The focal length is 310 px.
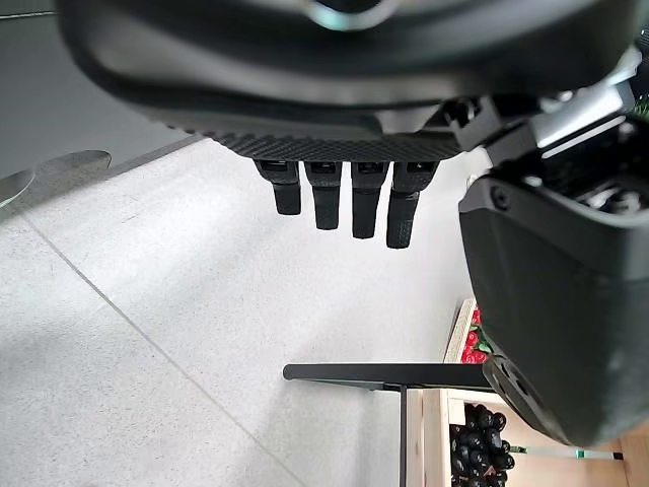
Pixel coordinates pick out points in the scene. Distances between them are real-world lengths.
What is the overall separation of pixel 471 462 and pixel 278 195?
39.0 cm

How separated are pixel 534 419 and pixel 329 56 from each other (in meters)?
0.10

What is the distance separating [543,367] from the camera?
0.237 ft

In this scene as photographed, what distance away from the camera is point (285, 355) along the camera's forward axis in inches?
25.39

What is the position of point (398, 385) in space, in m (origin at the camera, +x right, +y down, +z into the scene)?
(0.083, 0.188, 0.441)

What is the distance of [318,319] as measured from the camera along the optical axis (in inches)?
29.00

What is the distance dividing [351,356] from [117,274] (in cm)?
53.2

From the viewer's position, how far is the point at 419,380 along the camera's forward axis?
0.41 m

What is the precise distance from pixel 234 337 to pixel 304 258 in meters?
0.25

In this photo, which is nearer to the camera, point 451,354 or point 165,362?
point 165,362

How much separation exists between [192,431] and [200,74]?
1.900 ft

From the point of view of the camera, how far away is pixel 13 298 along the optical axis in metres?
0.39

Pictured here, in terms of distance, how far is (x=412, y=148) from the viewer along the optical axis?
0.253 ft

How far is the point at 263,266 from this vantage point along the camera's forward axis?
2.176 ft

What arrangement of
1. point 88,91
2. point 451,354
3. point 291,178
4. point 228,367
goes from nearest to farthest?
point 291,178 < point 88,91 < point 228,367 < point 451,354

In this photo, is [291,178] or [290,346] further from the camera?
[290,346]

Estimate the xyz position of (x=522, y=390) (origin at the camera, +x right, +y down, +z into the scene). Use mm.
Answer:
(50, 37, 84)

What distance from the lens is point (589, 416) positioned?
0.221 feet

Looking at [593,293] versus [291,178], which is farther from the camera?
[291,178]

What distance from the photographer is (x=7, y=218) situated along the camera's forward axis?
0.40 m

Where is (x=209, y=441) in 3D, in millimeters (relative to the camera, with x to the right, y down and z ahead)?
(-213, 307, 503)

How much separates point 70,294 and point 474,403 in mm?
561

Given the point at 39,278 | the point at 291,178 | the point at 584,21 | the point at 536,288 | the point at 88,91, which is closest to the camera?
the point at 584,21
